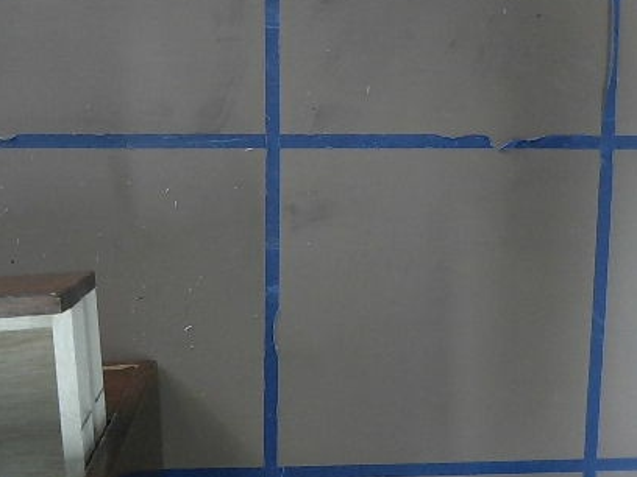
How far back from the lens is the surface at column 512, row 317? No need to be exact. The surface at column 512, row 317 sits about 53 centimeters away.
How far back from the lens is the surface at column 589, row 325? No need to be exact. The surface at column 589, row 325 sits about 54 centimeters away.
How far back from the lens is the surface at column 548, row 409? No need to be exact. The surface at column 548, row 409 sits about 54 centimeters away.
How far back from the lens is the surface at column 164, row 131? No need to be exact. The surface at column 164, row 131 sits about 49 centimeters away.
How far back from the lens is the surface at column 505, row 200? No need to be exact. The surface at column 505, row 200 sits about 52 centimeters away.
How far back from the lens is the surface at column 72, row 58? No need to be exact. The surface at column 72, row 58 sits about 48 centimeters away.
